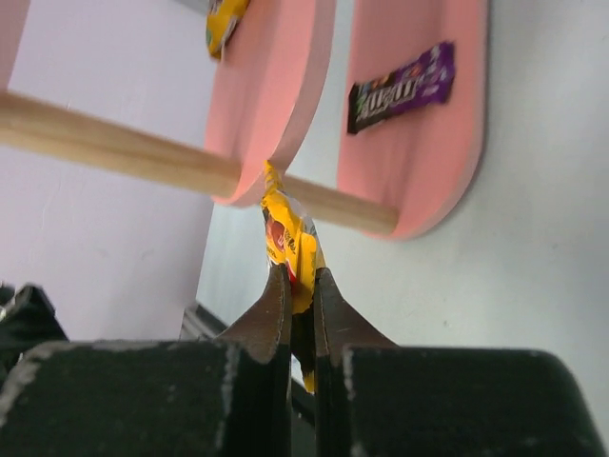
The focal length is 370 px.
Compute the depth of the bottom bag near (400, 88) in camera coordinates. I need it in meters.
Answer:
Estimated at 0.364 m.
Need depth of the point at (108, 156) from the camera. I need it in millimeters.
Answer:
Its depth is about 226 mm.
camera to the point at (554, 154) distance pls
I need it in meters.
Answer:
About 0.274 m from the camera.
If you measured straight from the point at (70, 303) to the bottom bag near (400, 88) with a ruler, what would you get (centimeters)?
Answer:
About 79.6 cm.
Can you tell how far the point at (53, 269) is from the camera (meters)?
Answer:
Approximately 0.771 m.
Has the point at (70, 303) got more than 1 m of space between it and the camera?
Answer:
no
